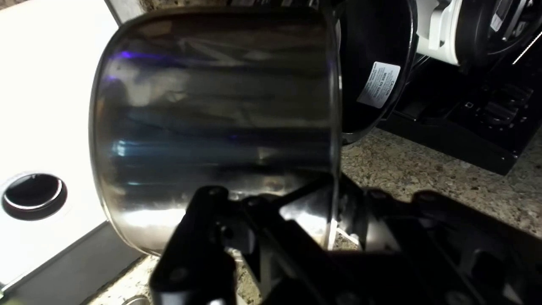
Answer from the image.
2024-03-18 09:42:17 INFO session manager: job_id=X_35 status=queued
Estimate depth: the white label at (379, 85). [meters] around 0.487m
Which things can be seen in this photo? A shiny metal container, black gripper parts, a white panel with a round hole, dark objects with a white label, and a speckled surface are in view.
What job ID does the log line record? The job ID in the log line is X_35.
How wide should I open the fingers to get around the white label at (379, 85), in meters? around 0.041m
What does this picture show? A black gripper is in front of a shiny, rounded metal container, with dark equipment and a white panel around it on a speckled surface.
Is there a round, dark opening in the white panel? Yes, the white panel has a round, dark opening.
